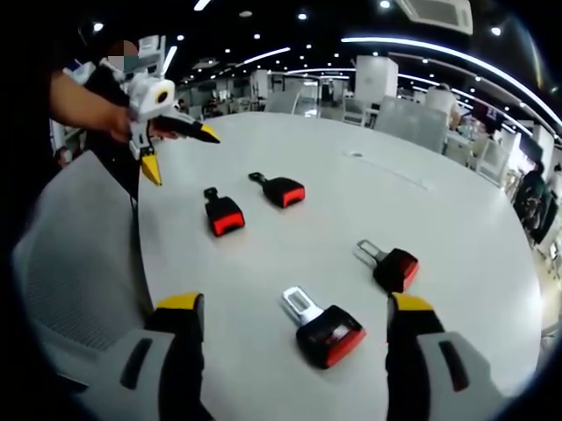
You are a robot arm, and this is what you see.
In this photo, of the spot at 393,156 and the spot at 313,167, the one closer to the camera is the spot at 313,167.
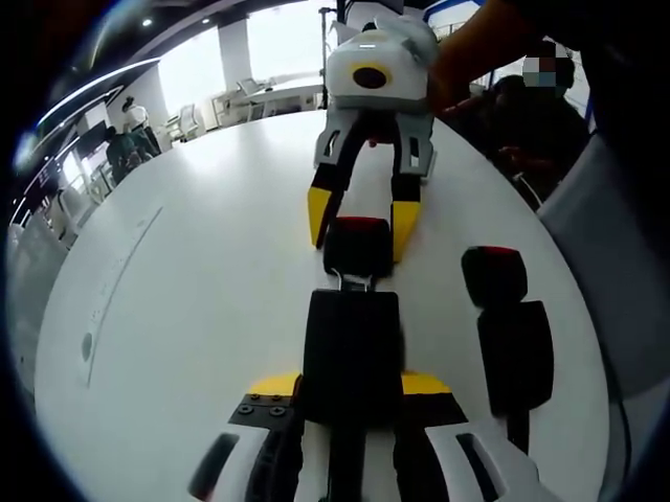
In this photo, of the spot at 286,121 and the spot at 409,202, the one closer to the camera is the spot at 409,202.
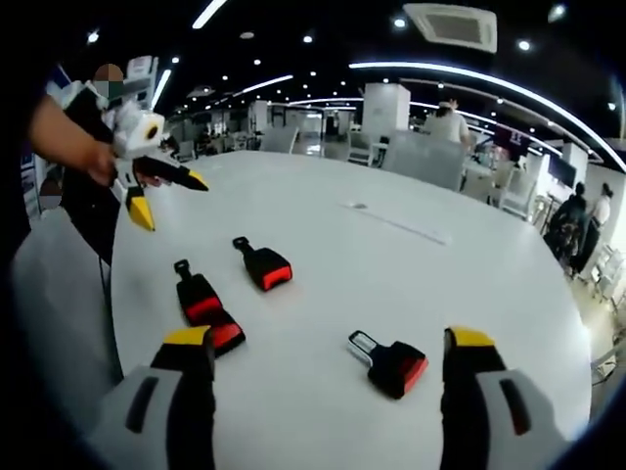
In this photo, of the spot at 204,106 and the spot at 342,240, the one closer to the camera is the spot at 342,240.
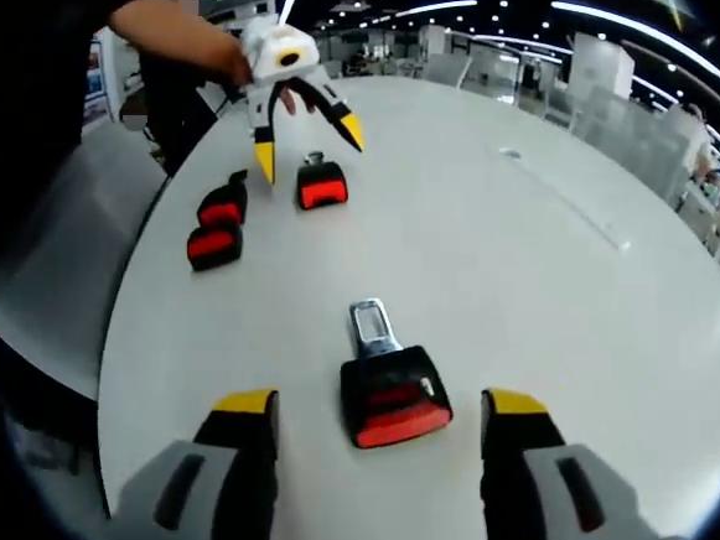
In this photo, of the spot at 527,377 and the spot at 393,243, the one closer to the camera is the spot at 527,377.
